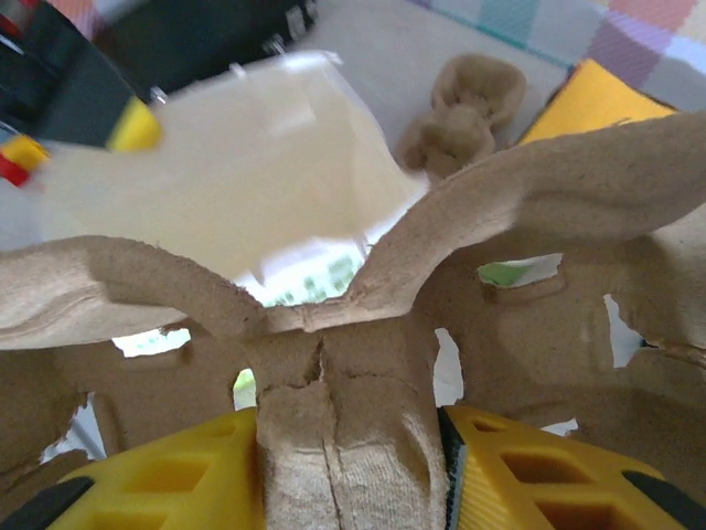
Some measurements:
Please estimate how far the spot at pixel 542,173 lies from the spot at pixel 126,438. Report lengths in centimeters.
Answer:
About 12.0 centimeters.
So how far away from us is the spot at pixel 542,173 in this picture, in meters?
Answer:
About 0.066 meters.
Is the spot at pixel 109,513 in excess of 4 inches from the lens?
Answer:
No.
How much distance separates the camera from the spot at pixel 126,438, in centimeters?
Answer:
About 11.7 centimeters.
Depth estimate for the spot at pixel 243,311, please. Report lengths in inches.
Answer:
About 2.8 inches.
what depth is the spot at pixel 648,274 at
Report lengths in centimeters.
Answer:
About 10.2 centimeters.
